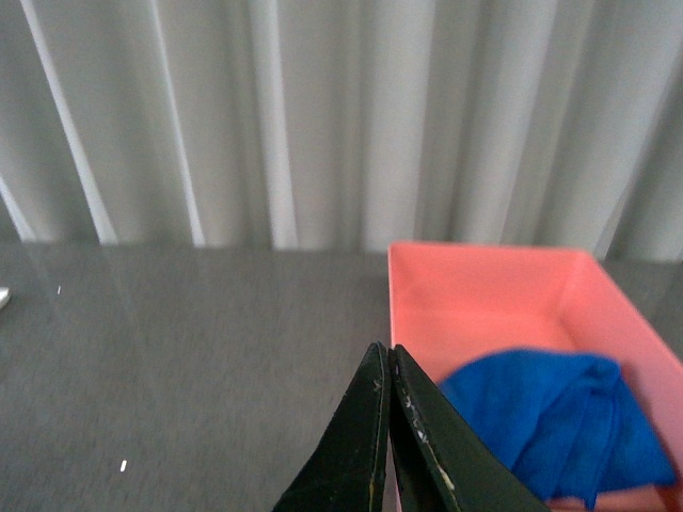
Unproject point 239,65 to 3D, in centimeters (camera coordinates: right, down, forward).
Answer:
(-14.9, -28.4, 61.3)

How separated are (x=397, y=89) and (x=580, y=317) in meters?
0.383

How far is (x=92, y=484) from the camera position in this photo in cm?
37.2

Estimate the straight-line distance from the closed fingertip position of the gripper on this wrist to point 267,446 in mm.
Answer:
351

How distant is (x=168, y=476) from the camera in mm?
379

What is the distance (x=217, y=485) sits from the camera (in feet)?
1.221

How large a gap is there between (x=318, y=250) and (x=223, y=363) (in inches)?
11.73

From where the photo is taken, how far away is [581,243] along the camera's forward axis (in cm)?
67.7

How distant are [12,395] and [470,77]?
68.5 centimetres

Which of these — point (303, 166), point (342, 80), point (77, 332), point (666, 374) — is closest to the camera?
point (666, 374)

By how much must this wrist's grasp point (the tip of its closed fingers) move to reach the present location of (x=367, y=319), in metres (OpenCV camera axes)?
(0.027, 0.056, 0.472)

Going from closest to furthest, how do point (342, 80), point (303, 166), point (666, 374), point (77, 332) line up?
point (666, 374), point (77, 332), point (342, 80), point (303, 166)

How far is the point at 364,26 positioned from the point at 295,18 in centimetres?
9.3

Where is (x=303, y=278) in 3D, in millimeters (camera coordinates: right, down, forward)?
(-59, 27, 661)

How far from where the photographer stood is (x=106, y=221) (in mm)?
726

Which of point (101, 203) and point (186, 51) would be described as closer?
point (186, 51)

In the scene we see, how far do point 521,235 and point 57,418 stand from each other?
68.0cm

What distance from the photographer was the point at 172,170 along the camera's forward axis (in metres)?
0.696

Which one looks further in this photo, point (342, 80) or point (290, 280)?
point (290, 280)

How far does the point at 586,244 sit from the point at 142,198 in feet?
2.428

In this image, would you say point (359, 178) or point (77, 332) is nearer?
point (77, 332)

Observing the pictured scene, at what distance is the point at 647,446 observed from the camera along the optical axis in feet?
1.167

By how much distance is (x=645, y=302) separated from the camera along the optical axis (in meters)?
0.616

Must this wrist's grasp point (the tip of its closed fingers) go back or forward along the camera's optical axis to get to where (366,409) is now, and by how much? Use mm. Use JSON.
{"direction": "back", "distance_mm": 25}

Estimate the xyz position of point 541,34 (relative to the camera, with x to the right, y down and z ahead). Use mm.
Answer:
(247, -281, 521)

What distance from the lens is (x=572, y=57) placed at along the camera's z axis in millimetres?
554

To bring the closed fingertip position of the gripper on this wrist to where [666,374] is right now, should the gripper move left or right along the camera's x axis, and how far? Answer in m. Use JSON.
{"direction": "right", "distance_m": 0.279}
